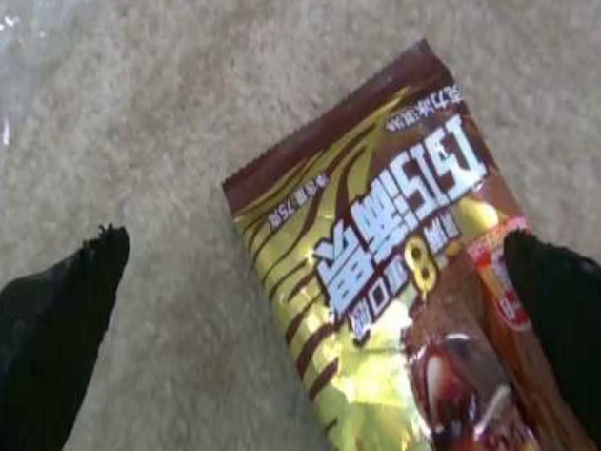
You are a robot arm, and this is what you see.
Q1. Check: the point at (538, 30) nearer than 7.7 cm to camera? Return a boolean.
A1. False

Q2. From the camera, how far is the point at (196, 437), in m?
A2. 0.134 m

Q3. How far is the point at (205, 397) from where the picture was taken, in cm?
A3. 13.7 cm

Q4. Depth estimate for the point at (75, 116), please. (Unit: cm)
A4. 17.9 cm

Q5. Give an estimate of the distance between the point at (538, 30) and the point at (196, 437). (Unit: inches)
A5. 5.5 in

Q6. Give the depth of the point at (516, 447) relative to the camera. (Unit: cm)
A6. 9.7 cm

